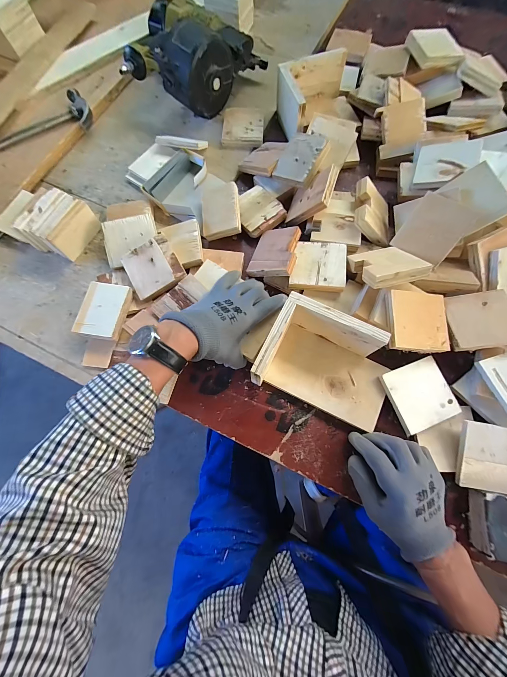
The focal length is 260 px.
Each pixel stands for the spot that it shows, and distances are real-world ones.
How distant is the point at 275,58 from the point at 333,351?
0.728 meters

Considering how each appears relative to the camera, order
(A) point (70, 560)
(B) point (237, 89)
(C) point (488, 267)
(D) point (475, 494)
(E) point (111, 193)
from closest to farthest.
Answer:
(A) point (70, 560) < (D) point (475, 494) < (C) point (488, 267) < (E) point (111, 193) < (B) point (237, 89)

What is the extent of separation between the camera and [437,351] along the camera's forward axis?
1.242 ft

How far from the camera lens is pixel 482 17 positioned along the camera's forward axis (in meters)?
0.626

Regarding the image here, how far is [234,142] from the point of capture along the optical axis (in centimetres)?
54.7

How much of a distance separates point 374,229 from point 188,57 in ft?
1.523

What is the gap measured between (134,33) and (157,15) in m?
0.101

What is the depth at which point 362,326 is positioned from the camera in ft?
1.123

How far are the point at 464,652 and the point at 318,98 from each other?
2.921 ft

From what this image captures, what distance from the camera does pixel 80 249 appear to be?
0.481m

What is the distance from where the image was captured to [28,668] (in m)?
0.165

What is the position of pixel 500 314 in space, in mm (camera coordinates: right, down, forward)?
(360, -34, 379)

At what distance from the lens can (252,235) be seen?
18.97 inches

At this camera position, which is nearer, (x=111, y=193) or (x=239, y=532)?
(x=239, y=532)

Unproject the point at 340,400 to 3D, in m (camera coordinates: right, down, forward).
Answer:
(0.130, 0.093, 0.389)

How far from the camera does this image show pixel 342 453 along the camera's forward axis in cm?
38.3

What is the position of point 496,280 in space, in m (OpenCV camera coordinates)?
(0.381, -0.090, 0.409)

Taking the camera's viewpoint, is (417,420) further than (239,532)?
No

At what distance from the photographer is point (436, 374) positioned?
0.394 metres

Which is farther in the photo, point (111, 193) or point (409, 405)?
point (111, 193)

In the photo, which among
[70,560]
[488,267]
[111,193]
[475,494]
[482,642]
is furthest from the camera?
[111,193]

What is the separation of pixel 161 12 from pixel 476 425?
95.9cm

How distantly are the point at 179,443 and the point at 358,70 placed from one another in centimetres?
120.5
